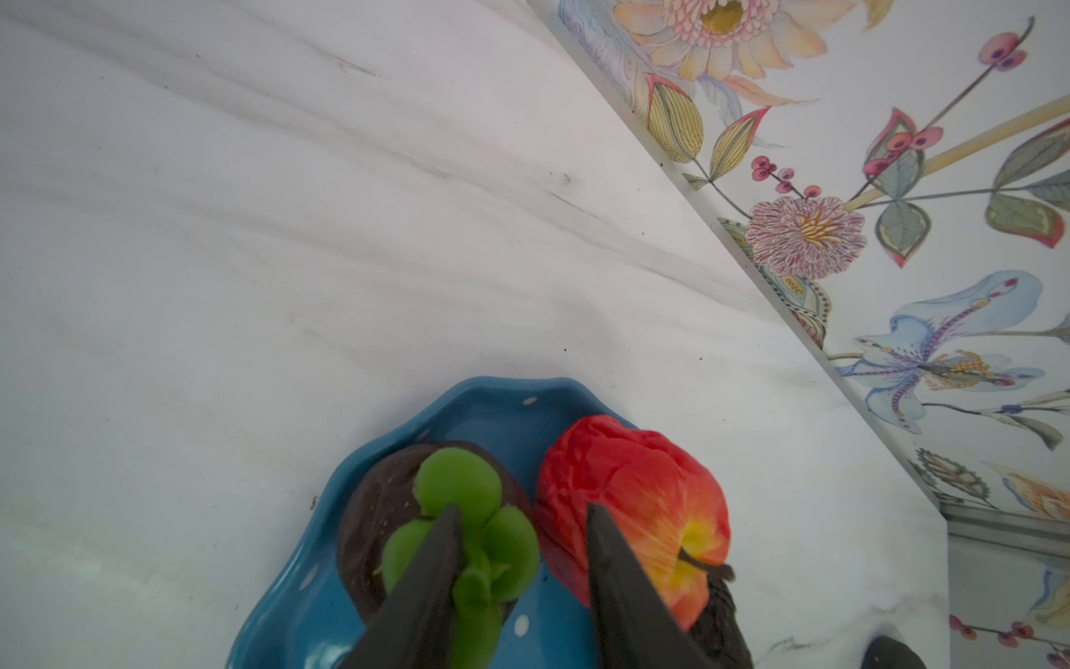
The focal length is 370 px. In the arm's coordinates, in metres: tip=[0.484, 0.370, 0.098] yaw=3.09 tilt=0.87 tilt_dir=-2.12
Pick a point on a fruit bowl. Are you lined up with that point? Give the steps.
Fruit bowl: pixel (491, 400)
Spot straight below the gripper: (519, 531)
Error right in the image ≈ 0.015 m, after correcting for the viewing angle (in raw pixels, the point is left of the landing spot)
Error up in the image ≈ 0.035 m
Image right, in the arm's axes = (cos(yaw), sin(yaw)) = (cos(3.09), sin(3.09)) = (-0.999, 0.052)
Image up, in the arm's axes = (-sin(yaw), cos(yaw)) = (-0.052, -0.999)
Move = error right × image right + error up × image up = 0.015 × (-0.999, 0.052) + 0.035 × (-0.052, -0.999) = (-0.017, -0.034) m
New position = tip + move = (0.484, 0.370) + (-0.017, -0.034) = (0.467, 0.336) m
Distance to move = √((-0.017)² + (-0.034)²) = 0.038 m
Lined up (within 0.02 m)? 0.038 ≥ 0.02, so no
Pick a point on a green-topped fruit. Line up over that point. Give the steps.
Green-topped fruit: pixel (463, 480)
Spot straight below the gripper: (519, 531)
Error right in the image ≈ -0.016 m
Error up in the image ≈ 0.011 m
Image right, in the arm's axes = (cos(yaw), sin(yaw)) = (cos(3.09), sin(3.09)) = (-0.999, 0.052)
Image up, in the arm's axes = (-sin(yaw), cos(yaw)) = (-0.052, -0.999)
Move = error right × image right + error up × image up = -0.016 × (-0.999, 0.052) + 0.011 × (-0.052, -0.999) = (0.015, -0.012) m
New position = tip + move = (0.484, 0.370) + (0.015, -0.012) = (0.499, 0.358) m
Distance to move = √(0.015² + (-0.012)²) = 0.019 m
Lined up before the move (within 0.02 m)? 0.019 < 0.02, so yes
